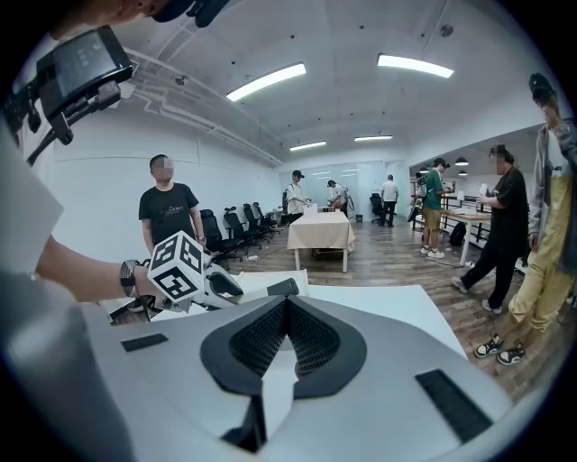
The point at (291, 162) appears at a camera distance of 5.4 meters.
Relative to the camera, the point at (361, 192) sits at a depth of 4.8 meters.
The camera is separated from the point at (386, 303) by 0.3 meters.
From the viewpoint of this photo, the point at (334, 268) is 2.0 meters away.
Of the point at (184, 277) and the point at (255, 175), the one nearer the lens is the point at (184, 277).
